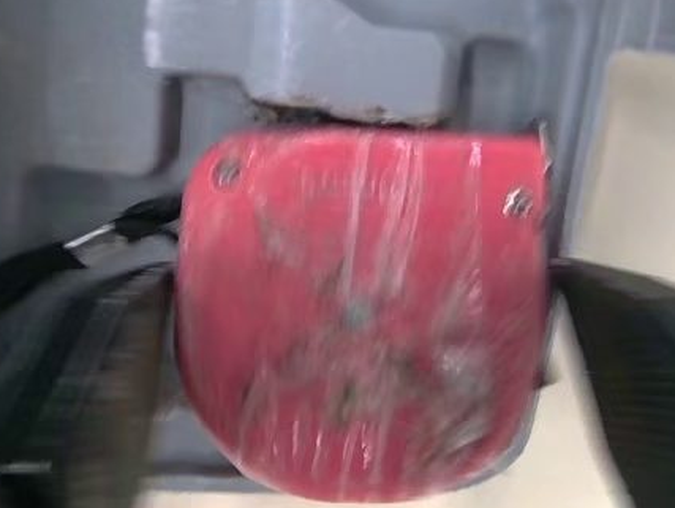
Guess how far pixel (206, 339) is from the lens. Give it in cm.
8.9 cm

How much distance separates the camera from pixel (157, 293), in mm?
89 mm

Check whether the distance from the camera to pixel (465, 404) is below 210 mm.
Yes

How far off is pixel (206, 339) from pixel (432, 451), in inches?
1.4 in

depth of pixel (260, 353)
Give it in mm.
89 mm

